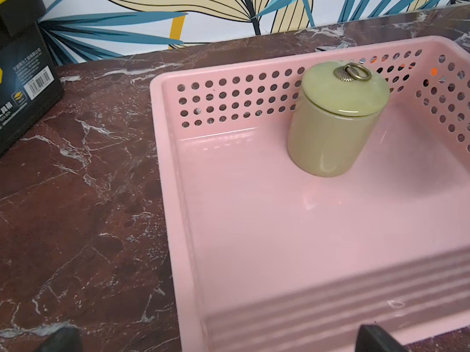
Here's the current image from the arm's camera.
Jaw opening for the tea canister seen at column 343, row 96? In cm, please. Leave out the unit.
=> 7.3
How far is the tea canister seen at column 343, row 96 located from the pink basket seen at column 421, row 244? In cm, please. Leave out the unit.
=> 15.0
